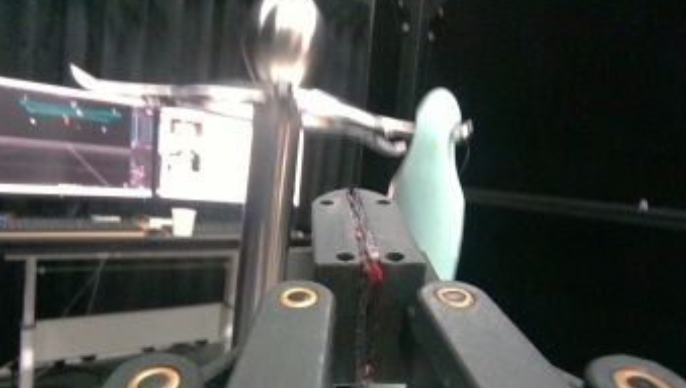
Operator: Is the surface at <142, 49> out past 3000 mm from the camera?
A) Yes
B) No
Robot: B
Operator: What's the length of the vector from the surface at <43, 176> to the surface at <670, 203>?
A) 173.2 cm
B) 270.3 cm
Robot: A
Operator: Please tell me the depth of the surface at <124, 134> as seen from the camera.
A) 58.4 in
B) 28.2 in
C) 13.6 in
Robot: A
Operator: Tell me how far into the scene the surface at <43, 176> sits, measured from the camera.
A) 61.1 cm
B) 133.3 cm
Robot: B
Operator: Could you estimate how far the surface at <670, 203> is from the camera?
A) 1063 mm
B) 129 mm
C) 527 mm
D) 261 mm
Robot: A
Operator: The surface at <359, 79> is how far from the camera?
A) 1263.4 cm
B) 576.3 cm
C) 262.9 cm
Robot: C
